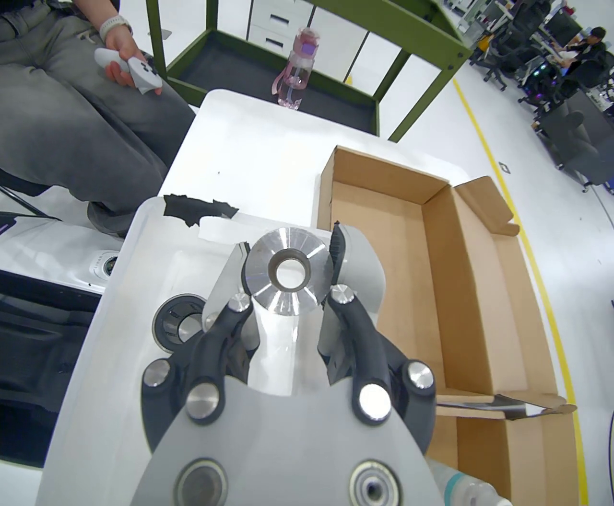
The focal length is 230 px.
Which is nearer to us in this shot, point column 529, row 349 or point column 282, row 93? Point column 529, row 349
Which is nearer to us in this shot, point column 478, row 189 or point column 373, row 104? Point column 478, row 189
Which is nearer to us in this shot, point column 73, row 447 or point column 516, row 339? Point column 73, row 447
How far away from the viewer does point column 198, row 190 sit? ~0.336 m
